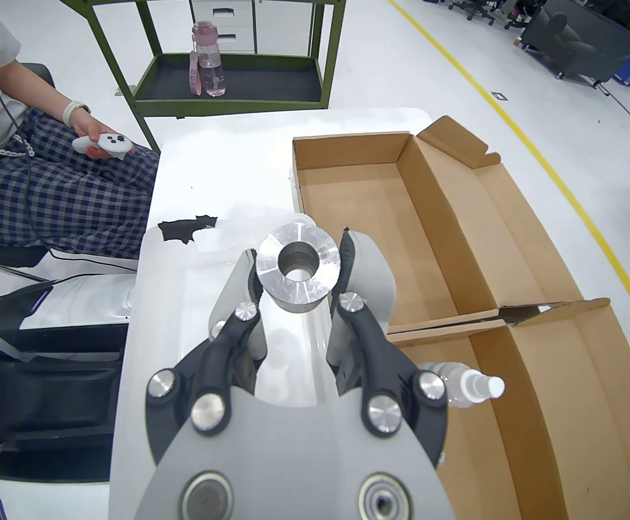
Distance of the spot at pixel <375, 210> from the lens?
I'd estimate 0.405 meters.
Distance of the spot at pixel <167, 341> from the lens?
I'd estimate 0.301 meters.
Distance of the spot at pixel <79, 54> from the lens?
I'd estimate 1.680 meters.
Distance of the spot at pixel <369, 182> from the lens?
I'd estimate 0.433 meters.
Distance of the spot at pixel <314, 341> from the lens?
I'd estimate 0.304 meters.
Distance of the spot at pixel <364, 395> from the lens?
I'd estimate 0.062 meters.
